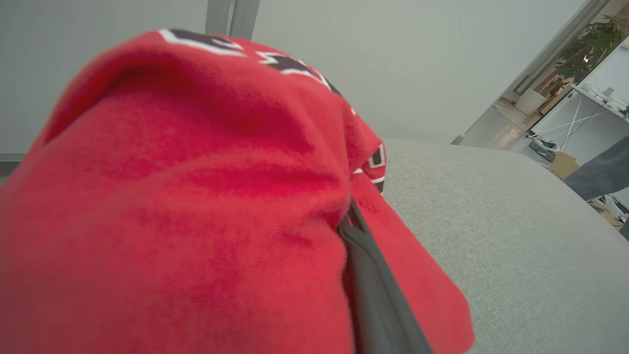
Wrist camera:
the surface at (467, 285) camera distance: 0.203 meters
the surface at (420, 205)–the surface at (467, 285) distance: 0.087 meters
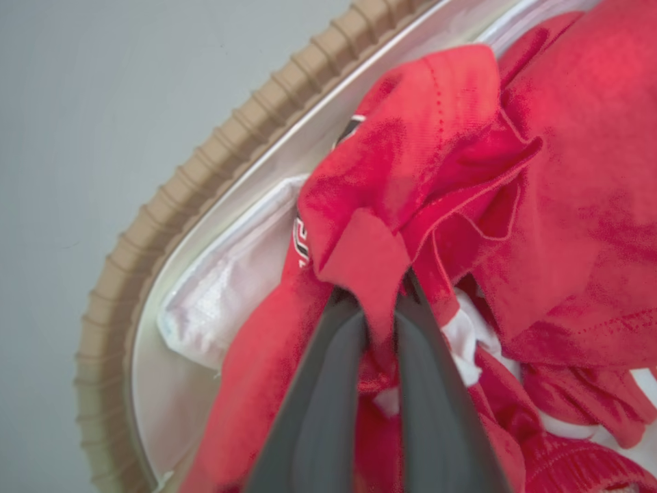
the surface at (32, 375) camera distance: 0.280 meters
the surface at (9, 282)–the surface at (649, 411) distance: 0.420 meters
